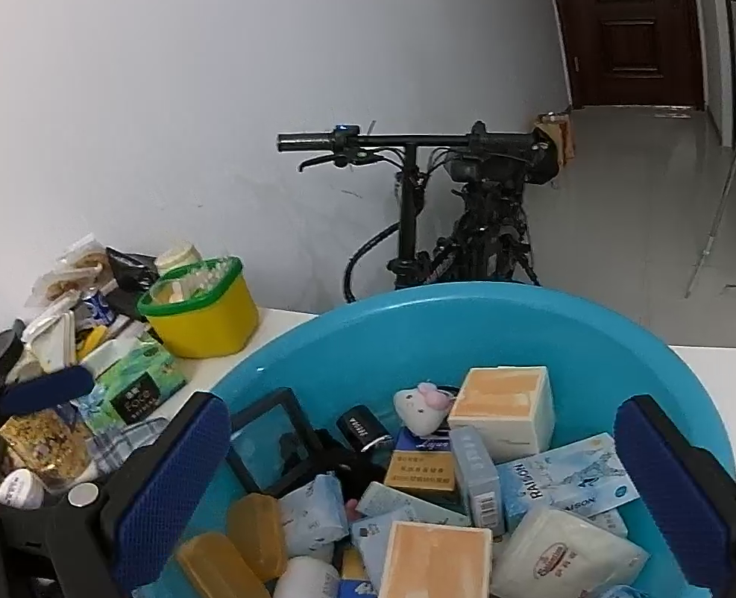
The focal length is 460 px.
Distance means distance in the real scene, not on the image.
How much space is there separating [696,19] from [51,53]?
395.2 centimetres

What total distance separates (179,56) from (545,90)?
109.96 inches

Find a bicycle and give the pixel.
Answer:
(464, 206)

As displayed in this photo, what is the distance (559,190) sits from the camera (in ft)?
7.618

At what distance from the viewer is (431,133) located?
1613 millimetres

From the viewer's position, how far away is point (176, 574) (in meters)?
0.211

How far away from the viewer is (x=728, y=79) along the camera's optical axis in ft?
6.459

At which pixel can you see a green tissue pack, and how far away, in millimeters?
(133, 374), 476 millimeters

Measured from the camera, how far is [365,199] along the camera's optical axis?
52.91 inches

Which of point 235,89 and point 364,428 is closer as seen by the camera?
point 364,428

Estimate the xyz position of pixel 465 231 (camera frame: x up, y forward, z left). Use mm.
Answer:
(193, 1287, -279)

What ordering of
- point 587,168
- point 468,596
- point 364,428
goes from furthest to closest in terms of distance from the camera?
1. point 587,168
2. point 364,428
3. point 468,596

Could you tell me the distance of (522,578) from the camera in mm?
196

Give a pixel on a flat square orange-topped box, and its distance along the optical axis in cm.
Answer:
(434, 562), 19.3 cm

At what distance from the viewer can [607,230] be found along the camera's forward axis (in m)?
1.882

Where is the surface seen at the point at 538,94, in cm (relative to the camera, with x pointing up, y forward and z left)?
(134.7, 265.9, -110.8)

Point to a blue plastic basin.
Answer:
(578, 318)

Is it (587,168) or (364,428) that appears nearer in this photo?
(364,428)

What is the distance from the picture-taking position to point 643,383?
0.244 metres

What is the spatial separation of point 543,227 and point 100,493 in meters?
2.203

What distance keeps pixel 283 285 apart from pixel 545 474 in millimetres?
929
